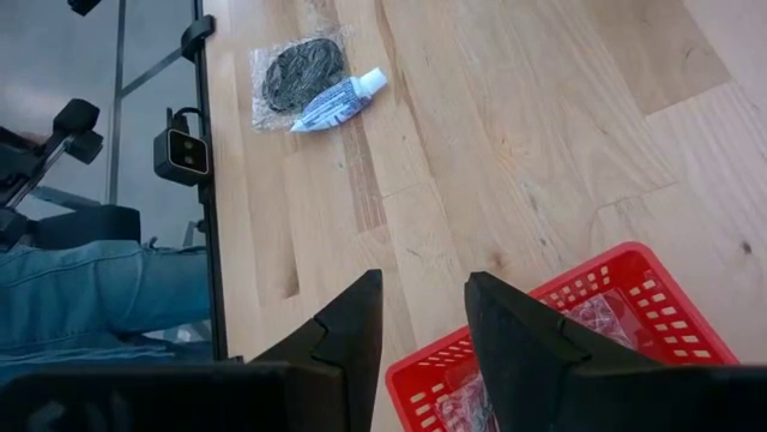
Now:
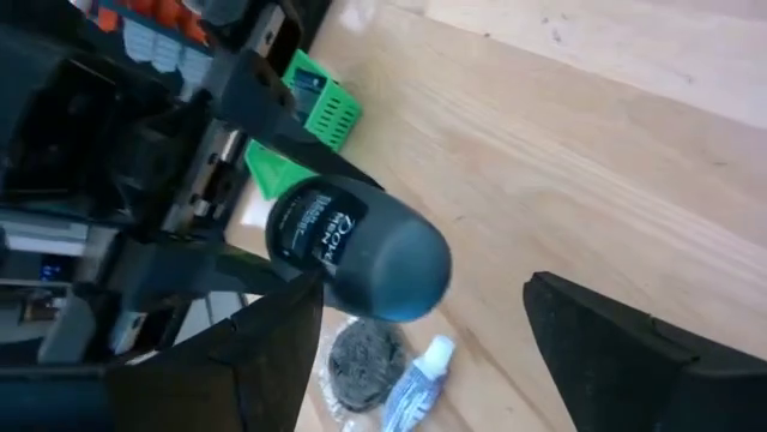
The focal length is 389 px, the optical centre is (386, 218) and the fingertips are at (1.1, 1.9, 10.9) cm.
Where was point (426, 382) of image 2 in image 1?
[352, 96]
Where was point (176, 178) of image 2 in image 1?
out of view
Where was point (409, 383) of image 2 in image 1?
[338, 91]
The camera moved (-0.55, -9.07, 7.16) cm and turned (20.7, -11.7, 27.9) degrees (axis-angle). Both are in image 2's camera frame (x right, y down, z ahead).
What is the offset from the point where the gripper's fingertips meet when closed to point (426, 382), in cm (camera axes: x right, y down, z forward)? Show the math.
Same point in image 1: (352, 96)
Lens distortion: small
Corrected for the turn = (352, 96) rotated by (-20.7, 11.7, -27.9) degrees = (411, 246)
Parallax in y = 246 - 382 = -136 px
Pixels from centre = 246 - 218 = 28 px
Depth = (focal length × move down - pixels from centre × move ahead) / parallax = (389 × (-9.07) - 28 × 7.16) / (-136) = (-3528.23 - 200.48) / (-136) = -3728.71 / (-136) = 27.4 cm
Right of the camera = (x - centre x) × depth / focal length = (426 - 386) × 27.4 / 389 = 2.8 cm
Down from the camera = (y - centre y) × depth / focal length = (382 - 218) × 27.4 / 389 = 11.6 cm
From the fingertips = (right, down, depth) - fingertips = (2.8, 11.6, 27.4) - (1.1, 1.9, 10.9) = (1.7, 9.7, 16.5) cm
Is that point where the fingertips would close? no
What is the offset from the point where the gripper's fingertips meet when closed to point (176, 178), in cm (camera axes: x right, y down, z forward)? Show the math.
Same point in image 1: out of view, so can't triangulate
Estimated depth ≈ 16.5 cm
Right of the camera = (x - centre x) × depth / focal length = (176 - 386) × 16.5 / 389 = -8.9 cm
Down from the camera = (y - centre y) × depth / focal length = (178 - 218) × 16.5 / 389 = -1.7 cm
From the fingertips = (right, down, depth) - fingertips = (-8.9, -1.7, 16.5) - (1.1, 1.9, 10.9) = (-10.0, -3.6, 5.6) cm
Is that point where the fingertips would close? no
